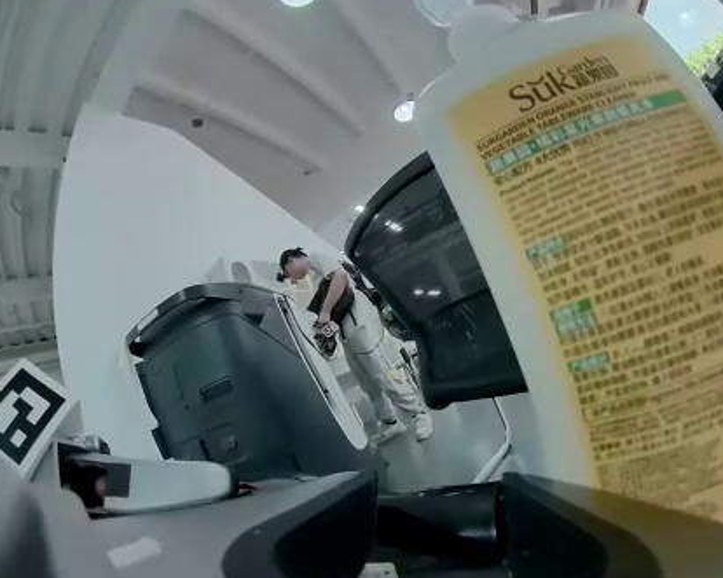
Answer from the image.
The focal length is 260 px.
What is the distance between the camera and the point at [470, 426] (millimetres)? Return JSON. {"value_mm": 1303}
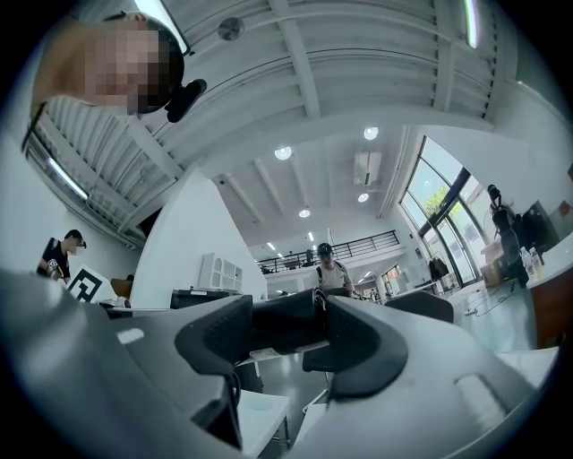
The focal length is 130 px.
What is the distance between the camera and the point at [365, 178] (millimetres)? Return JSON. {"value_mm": 4588}
